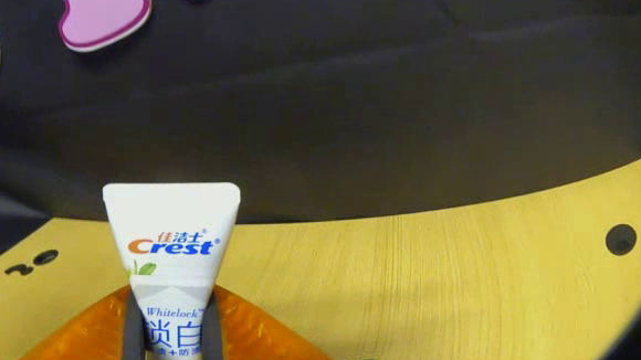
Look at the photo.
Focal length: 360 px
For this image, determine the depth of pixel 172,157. I'd say 39.1 centimeters.
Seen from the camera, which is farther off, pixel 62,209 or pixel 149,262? My answer is pixel 62,209.
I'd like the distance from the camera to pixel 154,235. Pixel 154,235 sits about 11.2 centimeters away.
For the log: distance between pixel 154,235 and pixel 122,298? Looks like 3.6 centimeters.
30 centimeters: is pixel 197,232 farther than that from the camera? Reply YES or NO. NO.
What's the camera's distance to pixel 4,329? Roughly 30.6 centimeters.
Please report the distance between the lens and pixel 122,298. 11.7 centimeters, roughly.
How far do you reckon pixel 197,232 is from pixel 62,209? Roughly 60.5 centimeters in a straight line.
